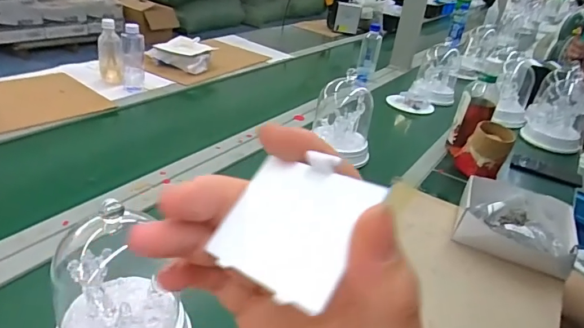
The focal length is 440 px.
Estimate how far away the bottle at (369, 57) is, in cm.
146.3
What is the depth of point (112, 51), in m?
1.18
